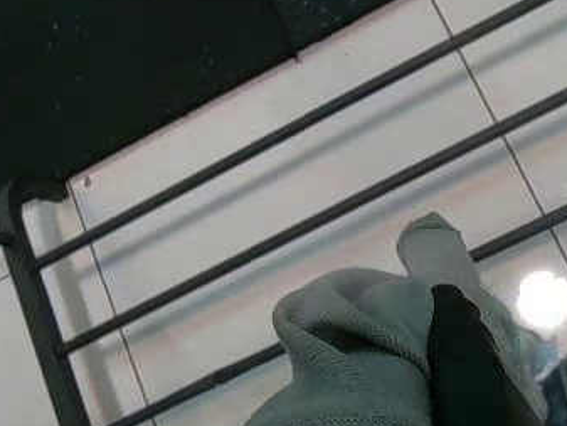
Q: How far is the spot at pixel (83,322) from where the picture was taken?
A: ~0.900 metres
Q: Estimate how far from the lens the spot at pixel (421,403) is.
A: ~0.073 metres
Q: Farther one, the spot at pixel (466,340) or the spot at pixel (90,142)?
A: the spot at pixel (90,142)
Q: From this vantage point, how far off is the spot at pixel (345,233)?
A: ~0.813 metres
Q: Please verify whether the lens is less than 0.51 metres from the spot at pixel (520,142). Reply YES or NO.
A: NO
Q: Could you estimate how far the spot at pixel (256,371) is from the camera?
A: ~0.830 metres
